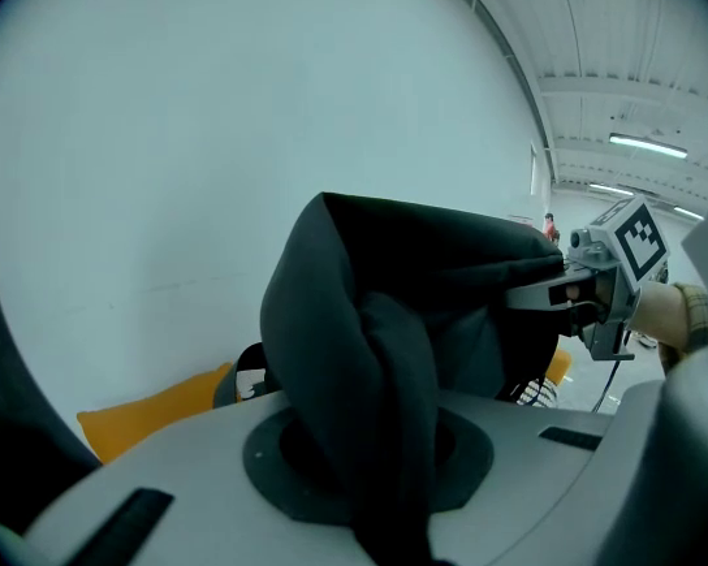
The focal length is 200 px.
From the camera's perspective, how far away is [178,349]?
0.32 meters

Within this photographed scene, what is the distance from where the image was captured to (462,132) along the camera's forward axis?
0.67m

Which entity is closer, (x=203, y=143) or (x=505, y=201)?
(x=203, y=143)

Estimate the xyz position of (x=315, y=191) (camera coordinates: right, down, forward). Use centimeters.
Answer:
(-8.7, -20.5, 41.4)

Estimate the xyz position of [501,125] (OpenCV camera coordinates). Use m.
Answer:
(0.995, -1.072, 0.917)

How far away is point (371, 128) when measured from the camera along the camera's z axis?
1.437 feet

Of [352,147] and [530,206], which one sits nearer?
[352,147]

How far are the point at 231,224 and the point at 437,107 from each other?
2.623 ft

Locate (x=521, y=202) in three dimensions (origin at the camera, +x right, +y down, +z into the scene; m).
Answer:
(1.147, -0.557, 1.046)

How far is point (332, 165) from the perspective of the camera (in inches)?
16.40

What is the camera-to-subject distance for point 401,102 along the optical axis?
18.13 inches

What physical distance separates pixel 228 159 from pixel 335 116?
0.26m

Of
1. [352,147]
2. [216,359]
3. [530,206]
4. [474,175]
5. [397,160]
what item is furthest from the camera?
[530,206]

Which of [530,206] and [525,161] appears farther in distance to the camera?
[525,161]

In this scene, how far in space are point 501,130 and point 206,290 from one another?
5.763 ft

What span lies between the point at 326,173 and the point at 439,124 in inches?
21.06

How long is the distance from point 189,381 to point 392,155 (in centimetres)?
76.8

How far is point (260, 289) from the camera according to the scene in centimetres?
40.6

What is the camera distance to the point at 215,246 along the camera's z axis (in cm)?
32.8

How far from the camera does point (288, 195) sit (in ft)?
1.26

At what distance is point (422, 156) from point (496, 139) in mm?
869

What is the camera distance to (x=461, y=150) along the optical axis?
2.282 ft

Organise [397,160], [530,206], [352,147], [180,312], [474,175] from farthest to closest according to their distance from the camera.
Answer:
[530,206], [474,175], [397,160], [352,147], [180,312]
